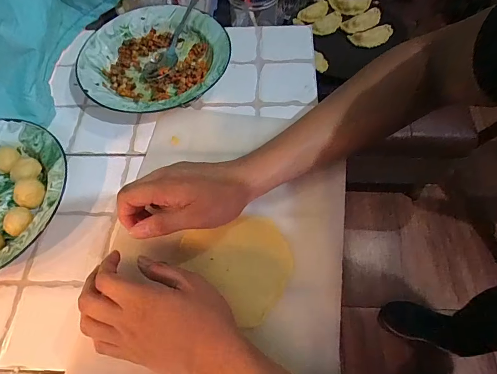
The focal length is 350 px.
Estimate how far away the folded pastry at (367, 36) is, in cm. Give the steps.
Endpoints: (351, 43), (393, 29)
True size: about 9.8 cm
Size in the image = sqrt((393 - 351)^2 + (43 - 29)^2) = 44 px
Distance from the camera = focal length * true size / size in the image = 350 * 9.8 / 44 = 78.0 cm
